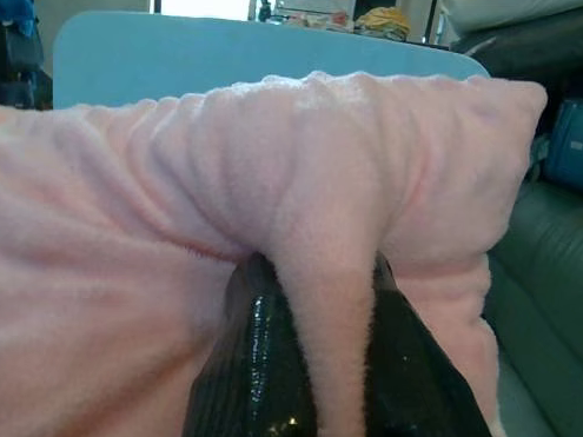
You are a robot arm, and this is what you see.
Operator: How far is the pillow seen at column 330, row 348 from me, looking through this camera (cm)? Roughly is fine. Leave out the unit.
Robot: 6
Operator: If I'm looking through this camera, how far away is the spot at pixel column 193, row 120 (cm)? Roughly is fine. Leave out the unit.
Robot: 10
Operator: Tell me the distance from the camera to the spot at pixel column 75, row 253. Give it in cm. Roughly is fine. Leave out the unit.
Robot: 10
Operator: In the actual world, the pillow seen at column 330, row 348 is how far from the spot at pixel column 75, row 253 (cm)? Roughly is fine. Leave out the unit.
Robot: 7
